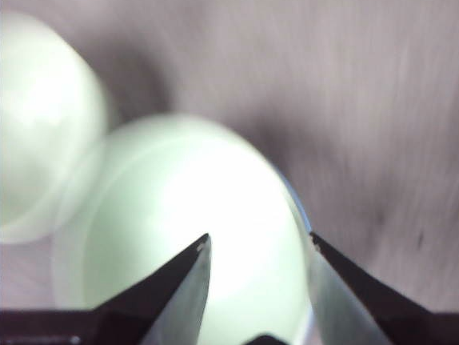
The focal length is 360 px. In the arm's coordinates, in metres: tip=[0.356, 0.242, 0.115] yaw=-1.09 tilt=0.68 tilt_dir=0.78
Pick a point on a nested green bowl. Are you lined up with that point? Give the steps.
Nested green bowl: at (182, 214)
Spot straight below the gripper: (290, 253)
Offset right in the image: about -0.069 m
Offset up in the image: about 0.025 m
Image right, in the arm's axes = (cos(yaw), sin(yaw)) = (cos(-1.09), sin(-1.09)) = (0.462, -0.887)
Image up, in the arm's axes = (-sin(yaw), cos(yaw)) = (0.887, 0.462)
Move = offset right * image right + offset up * image up = -0.069 * (0.462, -0.887) + 0.025 * (0.887, 0.462) = (-0.010, 0.073) m
Goal = tip + move = (0.356, 0.242) + (-0.010, 0.073) = (0.346, 0.315) m
Distance to move = sqrt((-0.010)^2 + 0.073^2) = 0.074 m
Lined up (within 0.02 m)? 0.074 >= 0.02, so no
